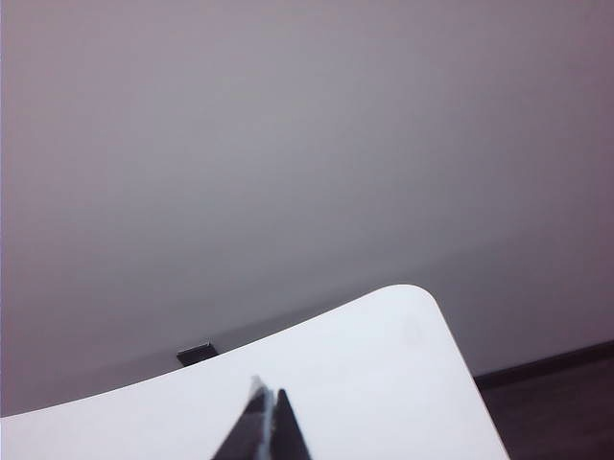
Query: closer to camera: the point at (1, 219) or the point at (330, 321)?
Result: point at (330, 321)
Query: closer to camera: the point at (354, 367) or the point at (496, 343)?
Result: point at (354, 367)
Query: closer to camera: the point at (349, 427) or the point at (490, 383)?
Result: point at (349, 427)
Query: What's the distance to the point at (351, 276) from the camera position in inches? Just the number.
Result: 35.5
